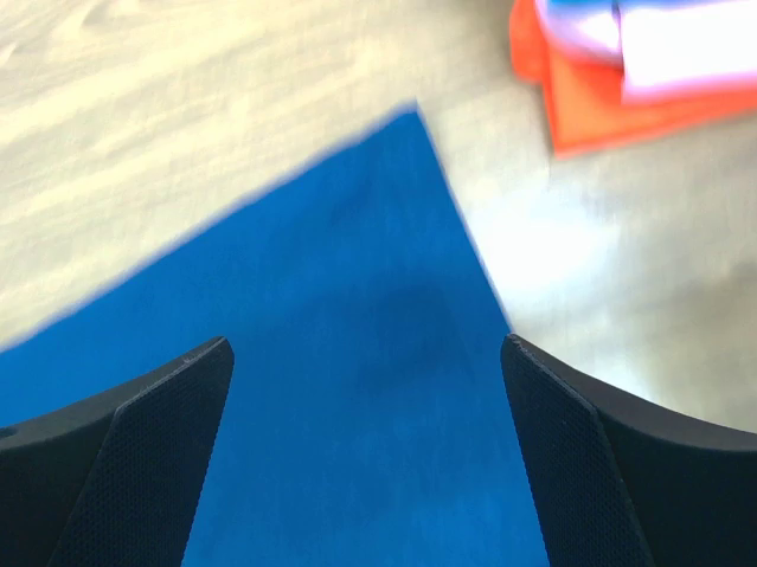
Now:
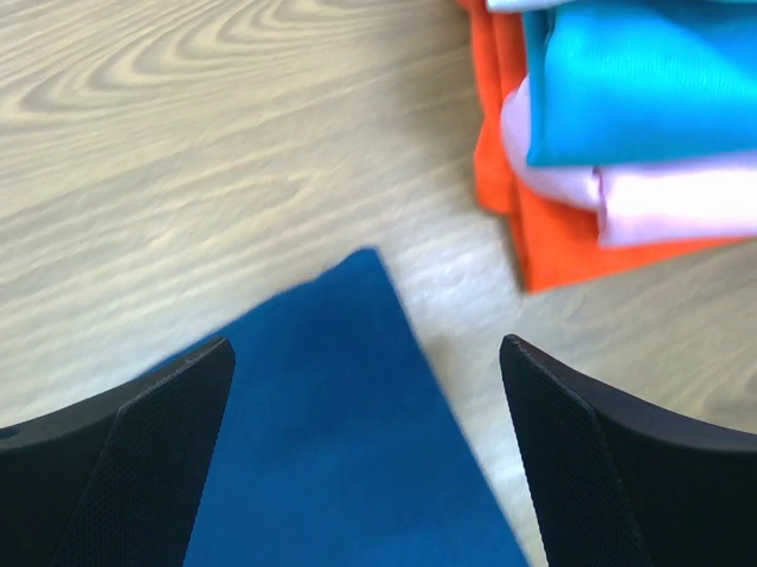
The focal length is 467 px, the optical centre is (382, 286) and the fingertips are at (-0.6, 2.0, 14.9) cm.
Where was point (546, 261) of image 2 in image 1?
[572, 118]
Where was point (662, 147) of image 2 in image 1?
out of view
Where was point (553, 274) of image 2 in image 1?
[580, 133]
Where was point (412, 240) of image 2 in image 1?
[452, 102]
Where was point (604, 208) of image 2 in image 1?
[623, 56]
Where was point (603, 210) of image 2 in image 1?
[623, 58]
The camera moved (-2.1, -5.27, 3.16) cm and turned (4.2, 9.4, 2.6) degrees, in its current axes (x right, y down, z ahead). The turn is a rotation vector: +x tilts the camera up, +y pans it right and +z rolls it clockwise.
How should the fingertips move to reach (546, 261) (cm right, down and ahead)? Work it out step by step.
In image 1: (572, 118)
Lens distortion: small
With the camera's turn undone = (572, 118) rotated by (-4.2, -9.4, -2.6) degrees = (478, 157)
Disparity in y = 157 − 261 = -104 px
Pixels from centre = 157 − 286 = -129 px
Depth = (focal length × move down − pixels from centre × move ahead) ÷ disparity = (467 × (-5.27) − (-129) × 3.16) ÷ (-104) = (-2461.09 − (-407.64)) ÷ (-104) = -2053.45 ÷ (-104) = 19.7 cm
Right of the camera = (x − centre x) × depth ÷ focal length = (546 − 382) × 19.7 ÷ 467 = 6.9 cm
Down from the camera = (y − centre y) × depth ÷ focal length = (261 − 286) × 19.7 ÷ 467 = -1.1 cm
From the fingertips = (right, down, depth) − fingertips = (6.9, -1.1, 19.7) − (-0.6, 2.0, 14.9) = (7.5, -3.1, 4.8) cm
Would closing now pinch that exact spot? no
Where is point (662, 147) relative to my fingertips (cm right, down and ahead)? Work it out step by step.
In image 1: out of view, so can't triangulate
Depth by eye ≈ 14.1 cm
Right of the camera ≈ 8.6 cm
Down from the camera ≈ -4.3 cm
From the fingertips = (right, down, depth) − fingertips = (8.6, -4.3, 14.1) − (-0.6, 2.0, 14.9) = (9.2, -6.3, -0.8) cm
Would closing now pinch that exact spot? no
